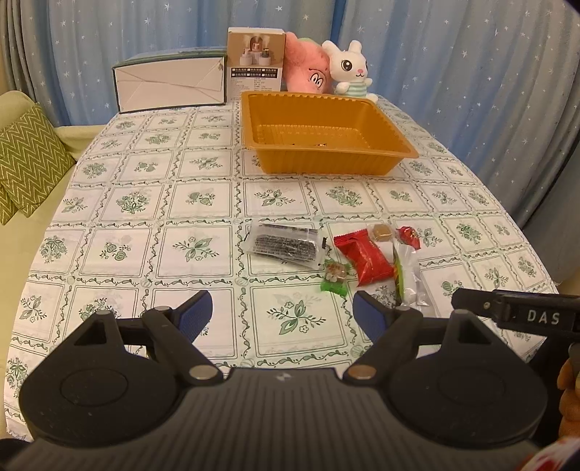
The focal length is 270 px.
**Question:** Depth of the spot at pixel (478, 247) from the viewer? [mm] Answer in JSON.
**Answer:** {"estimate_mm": 336}

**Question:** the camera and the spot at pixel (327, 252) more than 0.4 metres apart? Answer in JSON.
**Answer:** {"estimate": false}

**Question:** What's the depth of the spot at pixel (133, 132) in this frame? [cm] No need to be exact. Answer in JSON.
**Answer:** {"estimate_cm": 46}

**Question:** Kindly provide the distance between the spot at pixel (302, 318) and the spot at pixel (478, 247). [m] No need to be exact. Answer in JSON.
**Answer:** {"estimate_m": 0.30}

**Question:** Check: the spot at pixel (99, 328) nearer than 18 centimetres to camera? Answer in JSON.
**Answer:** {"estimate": true}

